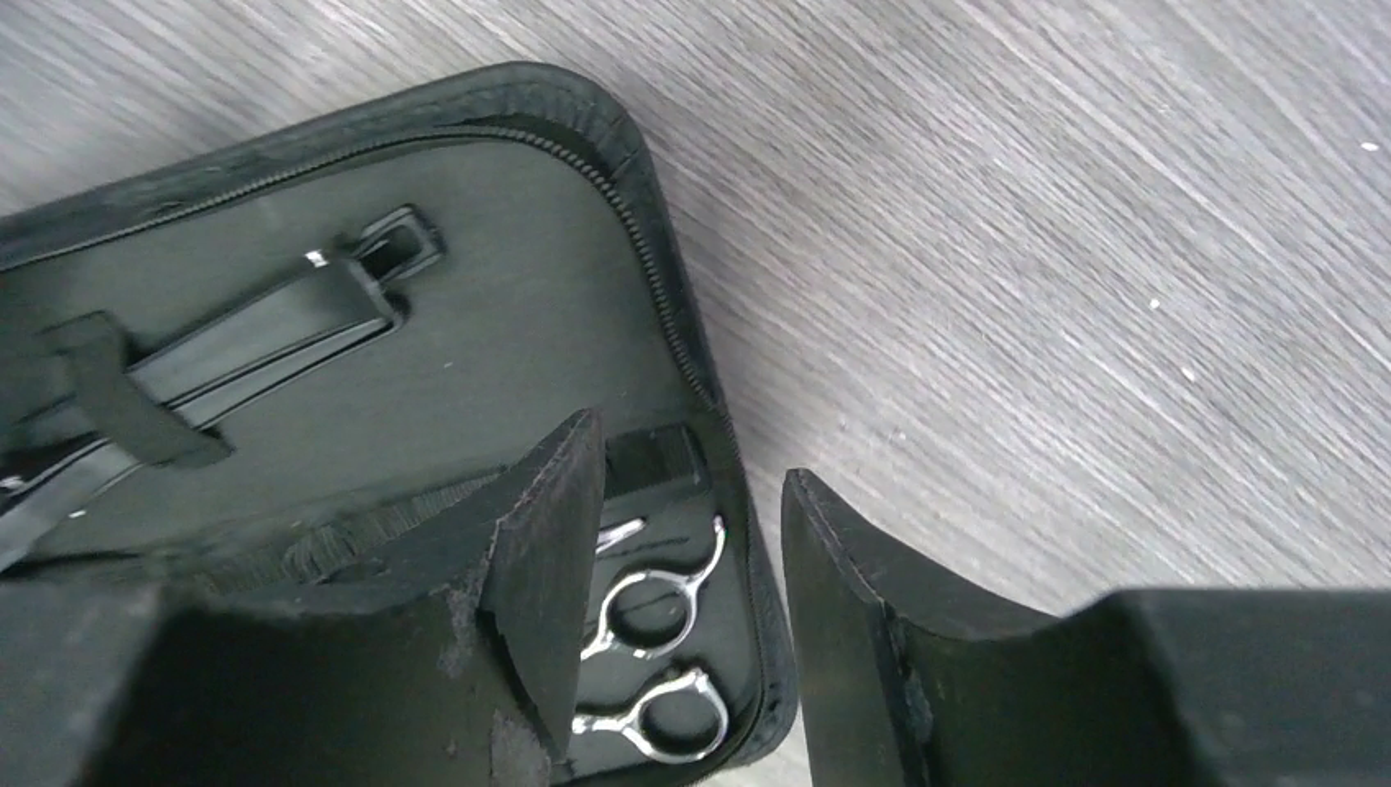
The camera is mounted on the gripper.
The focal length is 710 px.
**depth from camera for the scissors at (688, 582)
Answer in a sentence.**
The scissors at (688, 582) appears at a camera distance of 19.7 cm.

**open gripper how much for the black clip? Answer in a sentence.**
Measured across, the black clip comes to 1.8 cm.

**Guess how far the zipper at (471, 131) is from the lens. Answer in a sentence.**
From the lens, the zipper at (471, 131) is about 15.1 cm away.

